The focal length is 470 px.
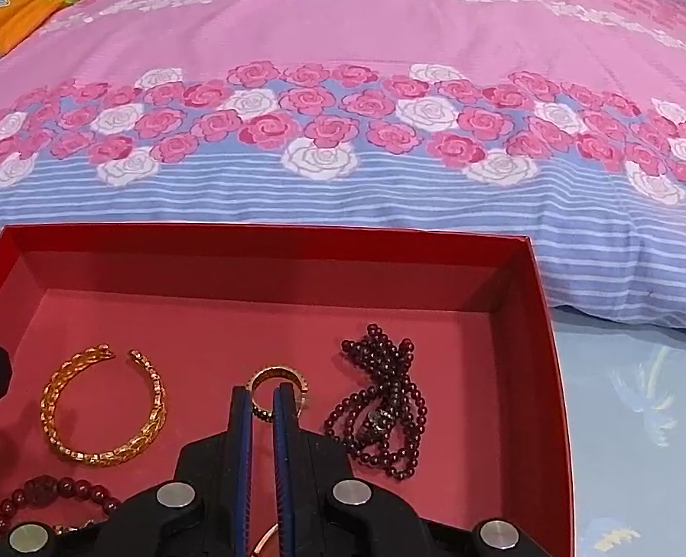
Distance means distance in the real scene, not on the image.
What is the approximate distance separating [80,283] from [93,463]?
0.320 ft

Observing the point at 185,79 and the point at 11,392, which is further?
the point at 185,79

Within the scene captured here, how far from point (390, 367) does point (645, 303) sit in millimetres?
127

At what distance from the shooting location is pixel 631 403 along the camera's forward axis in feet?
0.585

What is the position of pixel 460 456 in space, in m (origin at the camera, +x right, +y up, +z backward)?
(0.047, -0.067, -0.169)

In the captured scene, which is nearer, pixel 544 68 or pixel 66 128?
pixel 66 128

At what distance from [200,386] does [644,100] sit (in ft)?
1.191

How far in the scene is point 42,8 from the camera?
46.0cm

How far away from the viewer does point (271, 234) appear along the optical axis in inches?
7.27

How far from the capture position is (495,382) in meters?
0.188

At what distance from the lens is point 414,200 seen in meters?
0.209

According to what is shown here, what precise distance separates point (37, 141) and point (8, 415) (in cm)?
18.8

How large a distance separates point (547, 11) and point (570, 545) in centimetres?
48.2

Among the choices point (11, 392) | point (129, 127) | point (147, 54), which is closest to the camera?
point (11, 392)

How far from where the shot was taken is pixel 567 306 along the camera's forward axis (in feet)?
0.704

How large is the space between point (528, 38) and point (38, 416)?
43.8 centimetres

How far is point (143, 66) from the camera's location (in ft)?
1.062

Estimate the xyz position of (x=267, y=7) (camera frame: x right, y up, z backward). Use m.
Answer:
(-0.062, 0.257, -0.392)

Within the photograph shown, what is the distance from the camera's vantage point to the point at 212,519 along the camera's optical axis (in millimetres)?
69

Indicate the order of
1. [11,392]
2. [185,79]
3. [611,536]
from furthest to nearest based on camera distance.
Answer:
[185,79], [11,392], [611,536]

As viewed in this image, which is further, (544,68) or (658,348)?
(544,68)

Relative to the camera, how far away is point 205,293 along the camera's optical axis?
0.213 m

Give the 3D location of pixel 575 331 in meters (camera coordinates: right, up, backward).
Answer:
(0.111, -0.024, -0.204)
